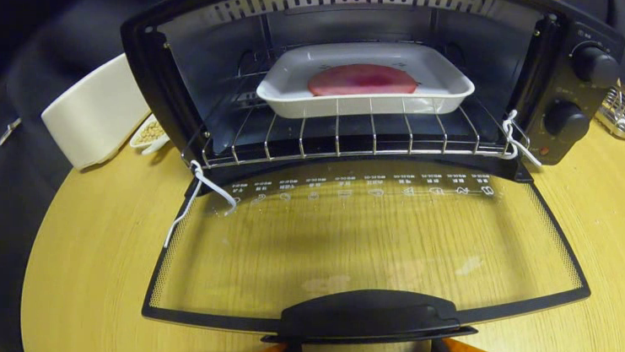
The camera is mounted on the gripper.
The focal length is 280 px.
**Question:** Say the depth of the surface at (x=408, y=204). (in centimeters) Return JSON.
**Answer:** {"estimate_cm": 18.9}

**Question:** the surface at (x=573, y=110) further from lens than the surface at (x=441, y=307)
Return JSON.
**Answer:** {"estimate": true}

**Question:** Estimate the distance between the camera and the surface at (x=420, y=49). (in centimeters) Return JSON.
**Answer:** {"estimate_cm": 23.4}

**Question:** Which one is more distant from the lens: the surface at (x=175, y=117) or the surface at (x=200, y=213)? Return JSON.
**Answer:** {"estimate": "surface at (x=200, y=213)"}

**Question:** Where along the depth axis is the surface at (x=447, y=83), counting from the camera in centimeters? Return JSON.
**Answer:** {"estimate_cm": 18.7}

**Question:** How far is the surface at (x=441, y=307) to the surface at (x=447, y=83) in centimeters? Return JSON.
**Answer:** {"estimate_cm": 18.3}

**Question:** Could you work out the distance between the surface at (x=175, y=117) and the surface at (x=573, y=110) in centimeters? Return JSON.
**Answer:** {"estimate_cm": 29.4}

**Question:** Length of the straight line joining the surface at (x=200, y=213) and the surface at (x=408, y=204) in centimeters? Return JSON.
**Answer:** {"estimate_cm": 16.9}

